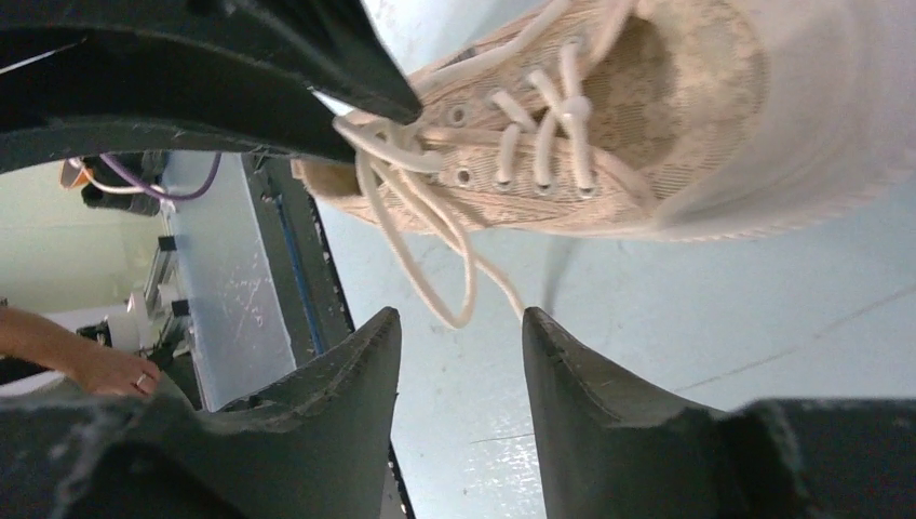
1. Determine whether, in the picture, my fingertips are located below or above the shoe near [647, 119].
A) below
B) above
A) below
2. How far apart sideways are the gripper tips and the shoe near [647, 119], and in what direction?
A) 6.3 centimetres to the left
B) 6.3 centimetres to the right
B) 6.3 centimetres to the right
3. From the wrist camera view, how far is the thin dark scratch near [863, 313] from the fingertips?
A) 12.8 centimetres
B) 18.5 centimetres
A) 12.8 centimetres
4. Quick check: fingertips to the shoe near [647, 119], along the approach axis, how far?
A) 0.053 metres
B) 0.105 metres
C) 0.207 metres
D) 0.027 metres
A) 0.053 metres
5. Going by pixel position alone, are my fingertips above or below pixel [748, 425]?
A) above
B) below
A) above
